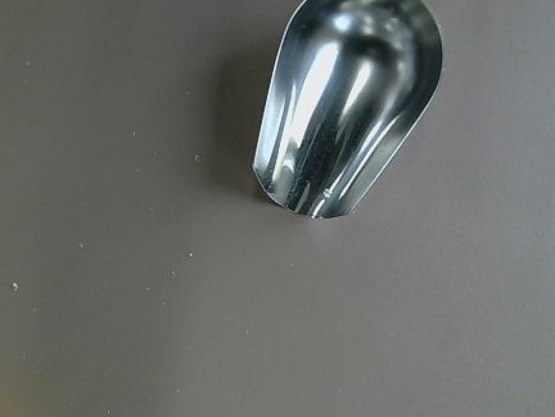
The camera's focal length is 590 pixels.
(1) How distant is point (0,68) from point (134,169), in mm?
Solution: 109
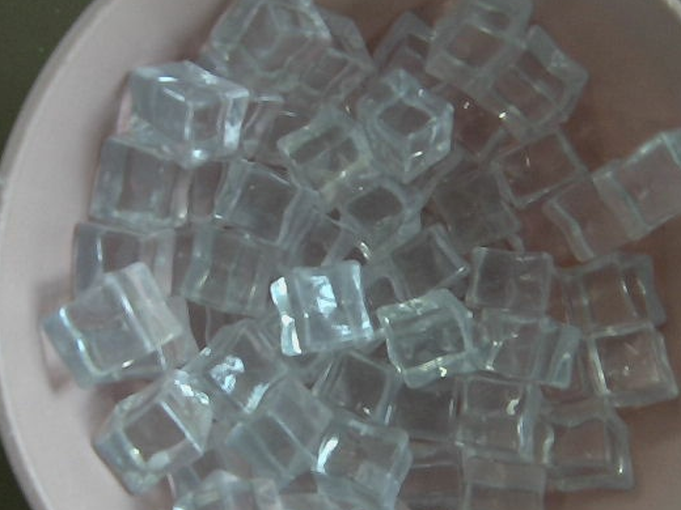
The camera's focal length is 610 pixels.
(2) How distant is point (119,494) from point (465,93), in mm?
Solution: 159
